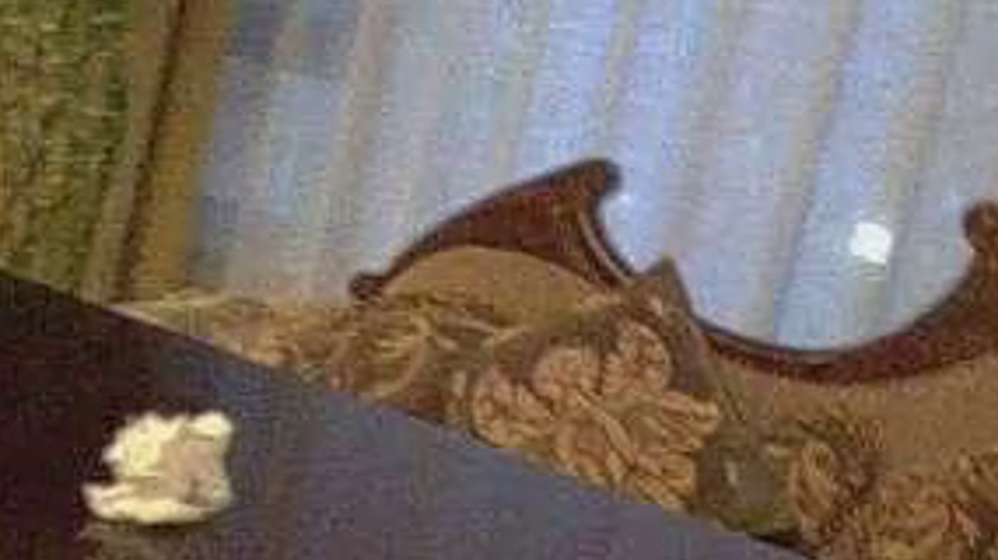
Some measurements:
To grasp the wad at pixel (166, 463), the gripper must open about 1.7 inches.
